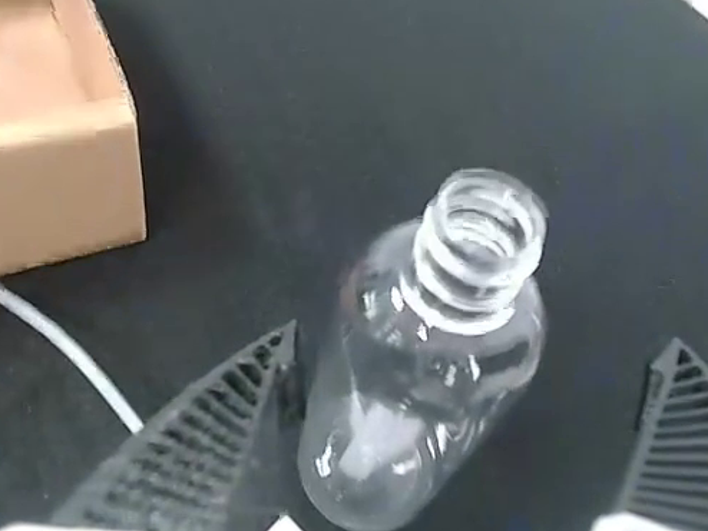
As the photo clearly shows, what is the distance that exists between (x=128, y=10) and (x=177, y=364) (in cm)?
16.3

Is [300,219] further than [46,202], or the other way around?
[300,219]

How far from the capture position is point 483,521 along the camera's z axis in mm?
183

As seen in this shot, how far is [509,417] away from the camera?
20.1 cm

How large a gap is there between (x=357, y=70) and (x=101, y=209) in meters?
0.129

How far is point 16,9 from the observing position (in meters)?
0.253

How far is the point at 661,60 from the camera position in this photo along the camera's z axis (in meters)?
0.315

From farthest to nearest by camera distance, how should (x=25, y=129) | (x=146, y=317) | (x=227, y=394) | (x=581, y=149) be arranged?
(x=581, y=149)
(x=146, y=317)
(x=25, y=129)
(x=227, y=394)

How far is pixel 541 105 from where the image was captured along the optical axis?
0.281 m

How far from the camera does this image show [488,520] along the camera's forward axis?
0.601 ft

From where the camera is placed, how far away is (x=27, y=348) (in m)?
0.187

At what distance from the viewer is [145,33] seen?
0.265 metres

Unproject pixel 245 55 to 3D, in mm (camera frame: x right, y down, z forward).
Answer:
(-45, -87, 267)

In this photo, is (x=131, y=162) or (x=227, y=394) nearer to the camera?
(x=227, y=394)

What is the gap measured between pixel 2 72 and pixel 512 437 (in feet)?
0.700

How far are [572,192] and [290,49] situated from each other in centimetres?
13.1

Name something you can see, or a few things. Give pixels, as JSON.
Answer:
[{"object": "upright bottle", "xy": [414, 398]}]

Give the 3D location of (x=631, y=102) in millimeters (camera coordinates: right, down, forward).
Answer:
(126, -74, 293)
